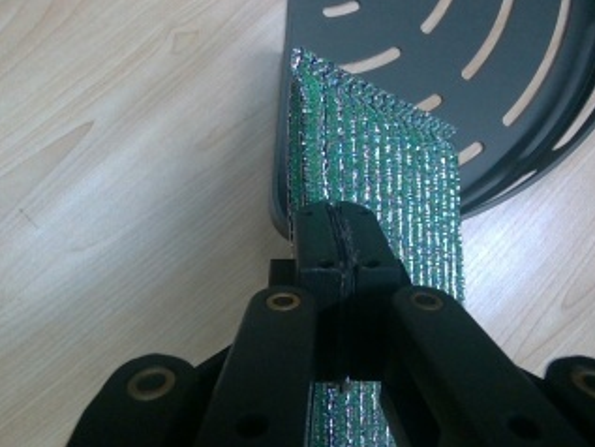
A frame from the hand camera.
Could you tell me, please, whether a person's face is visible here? No, there isn't one.
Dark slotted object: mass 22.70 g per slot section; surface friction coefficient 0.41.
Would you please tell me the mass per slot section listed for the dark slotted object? The listed mass per slot section is 22.70 g.
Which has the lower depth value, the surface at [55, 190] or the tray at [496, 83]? The surface at [55, 190]
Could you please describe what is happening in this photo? A black gripper is closed over a green and silver piece of textured, shimmering material. Behind it is a dark grey object with a curved edge and curved slots, and both rest on a pale surface with a wood-grain look.
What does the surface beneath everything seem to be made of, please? Wood or wood-look laminate.
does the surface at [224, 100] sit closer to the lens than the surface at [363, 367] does No
